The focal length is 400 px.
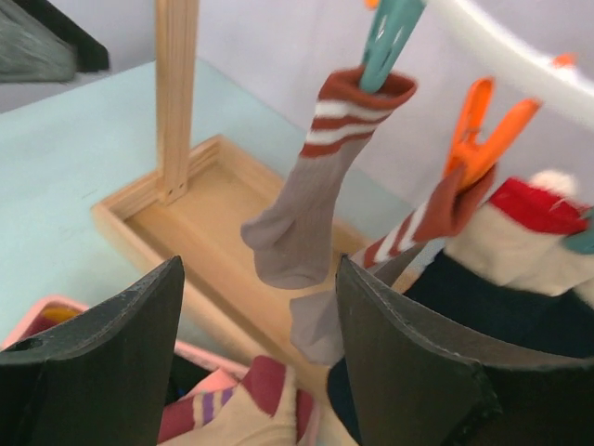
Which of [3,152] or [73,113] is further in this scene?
[73,113]

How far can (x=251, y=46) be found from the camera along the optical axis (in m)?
0.747

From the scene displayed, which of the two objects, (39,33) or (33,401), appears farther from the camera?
(39,33)

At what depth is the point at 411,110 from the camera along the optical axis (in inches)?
24.25

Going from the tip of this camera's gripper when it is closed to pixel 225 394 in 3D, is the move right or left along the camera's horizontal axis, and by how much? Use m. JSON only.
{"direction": "left", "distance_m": 0.055}

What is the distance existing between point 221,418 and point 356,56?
1.759 ft

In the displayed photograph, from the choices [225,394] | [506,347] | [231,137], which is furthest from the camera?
[231,137]

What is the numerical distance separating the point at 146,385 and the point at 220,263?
1.479ft

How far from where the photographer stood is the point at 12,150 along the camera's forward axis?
58.6 cm

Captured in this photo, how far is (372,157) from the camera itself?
27.77 inches

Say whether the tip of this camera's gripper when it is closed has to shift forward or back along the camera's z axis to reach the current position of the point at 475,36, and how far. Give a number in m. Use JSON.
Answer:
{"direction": "forward", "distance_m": 0.026}

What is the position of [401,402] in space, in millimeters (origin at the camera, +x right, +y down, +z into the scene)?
(21, 36, 81)

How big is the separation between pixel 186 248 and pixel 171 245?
0.068ft

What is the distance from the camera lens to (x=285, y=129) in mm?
764

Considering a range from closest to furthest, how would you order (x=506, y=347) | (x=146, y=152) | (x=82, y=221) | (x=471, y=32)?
(x=506, y=347), (x=471, y=32), (x=82, y=221), (x=146, y=152)

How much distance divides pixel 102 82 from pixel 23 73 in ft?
2.214

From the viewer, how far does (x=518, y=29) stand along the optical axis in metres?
0.483

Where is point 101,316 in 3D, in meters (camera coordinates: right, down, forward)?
(-0.044, 0.021, 0.087)

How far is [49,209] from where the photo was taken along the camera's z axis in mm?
537

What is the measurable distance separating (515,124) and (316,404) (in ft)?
0.941

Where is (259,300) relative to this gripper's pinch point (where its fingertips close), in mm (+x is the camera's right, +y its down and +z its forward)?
(-35, 84, 371)

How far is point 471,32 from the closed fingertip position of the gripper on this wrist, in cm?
13.4

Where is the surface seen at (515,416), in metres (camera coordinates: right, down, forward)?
(0.027, 0.024, 0.052)

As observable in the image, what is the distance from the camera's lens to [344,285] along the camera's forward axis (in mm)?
135

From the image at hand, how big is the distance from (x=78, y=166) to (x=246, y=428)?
1.571 feet

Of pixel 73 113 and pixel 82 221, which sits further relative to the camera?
pixel 73 113

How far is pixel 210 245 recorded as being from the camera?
0.555m
